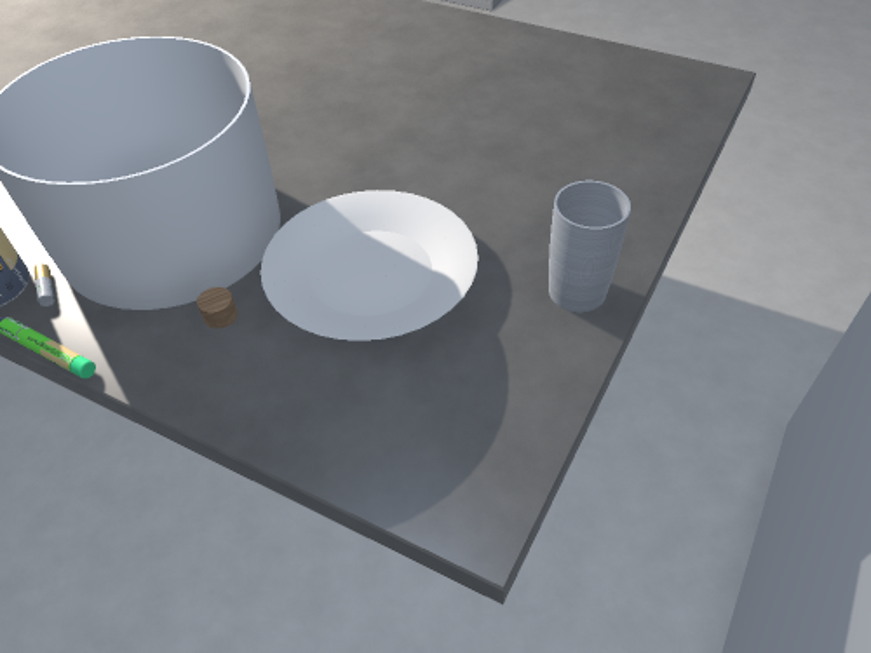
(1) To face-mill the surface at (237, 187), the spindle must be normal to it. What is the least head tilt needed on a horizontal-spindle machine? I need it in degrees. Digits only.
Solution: 1
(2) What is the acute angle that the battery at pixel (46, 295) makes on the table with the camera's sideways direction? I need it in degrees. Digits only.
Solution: 66
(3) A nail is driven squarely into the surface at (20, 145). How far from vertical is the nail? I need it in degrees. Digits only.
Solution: 89
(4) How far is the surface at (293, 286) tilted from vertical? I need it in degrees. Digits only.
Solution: 68
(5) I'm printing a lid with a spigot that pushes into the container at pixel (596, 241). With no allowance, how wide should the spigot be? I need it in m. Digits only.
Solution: 0.060
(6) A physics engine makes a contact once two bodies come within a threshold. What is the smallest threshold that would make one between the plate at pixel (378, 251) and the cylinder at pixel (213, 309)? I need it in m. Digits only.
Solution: 0.029
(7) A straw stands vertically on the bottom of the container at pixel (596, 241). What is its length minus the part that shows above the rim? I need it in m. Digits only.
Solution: 0.098
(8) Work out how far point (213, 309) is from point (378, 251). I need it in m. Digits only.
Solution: 0.174
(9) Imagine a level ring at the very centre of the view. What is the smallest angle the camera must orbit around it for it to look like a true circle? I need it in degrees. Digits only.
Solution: 42
